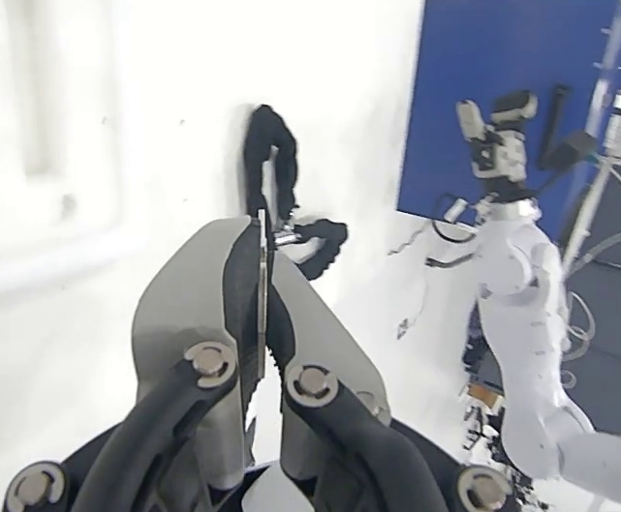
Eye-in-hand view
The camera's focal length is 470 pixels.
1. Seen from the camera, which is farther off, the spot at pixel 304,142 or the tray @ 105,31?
The spot at pixel 304,142 is deeper.
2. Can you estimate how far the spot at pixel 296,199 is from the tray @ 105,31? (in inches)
About 10.8 in apart.
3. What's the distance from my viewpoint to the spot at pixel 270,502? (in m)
0.595 m from the camera.
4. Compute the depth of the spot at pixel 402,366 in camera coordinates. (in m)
3.148 m or so.
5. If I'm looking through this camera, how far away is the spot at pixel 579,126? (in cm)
It's roughly 77.2 cm from the lens.
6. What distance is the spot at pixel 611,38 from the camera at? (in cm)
Around 73.3 cm.
